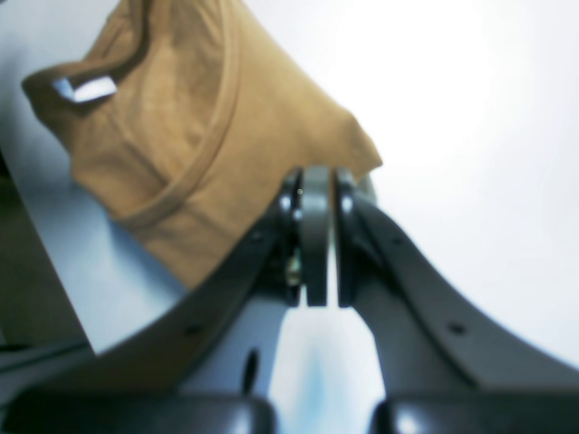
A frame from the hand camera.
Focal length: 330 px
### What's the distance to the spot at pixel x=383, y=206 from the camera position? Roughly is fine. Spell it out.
Eight inches.

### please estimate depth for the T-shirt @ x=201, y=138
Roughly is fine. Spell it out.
Seven inches.

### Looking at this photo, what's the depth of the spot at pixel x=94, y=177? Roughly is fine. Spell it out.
Eight inches.

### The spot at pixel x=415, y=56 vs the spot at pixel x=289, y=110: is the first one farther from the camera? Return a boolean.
True

